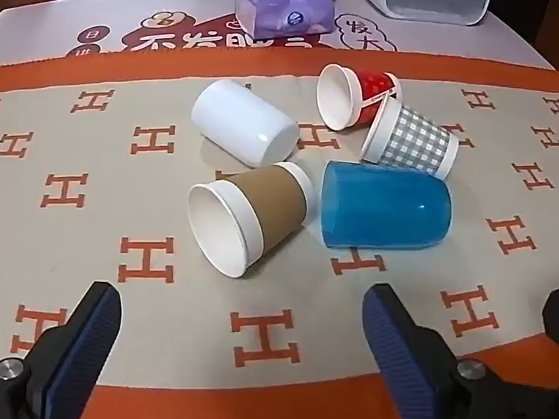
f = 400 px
Camera-wise, the red dotted cup at (356,94) or the purple tissue pack, which is closer?

the red dotted cup

Camera-wise, the grey checked cup at (411,142) or the blue translucent cup at (385,214), which is closer?

the blue translucent cup

Camera-wise, the white cup at (244,122) or the brown-sleeved paper cup at (248,218), which is closer?

the brown-sleeved paper cup

Give an estimate of the distance between the white cup at (244,122) and the purple tissue pack at (284,11).

29.0 cm

gripper aperture needed for the white cup at (244,122)?

6.1 cm

How far is the red dotted cup at (356,94) to the grey checked cup at (411,142)?

8.2 cm

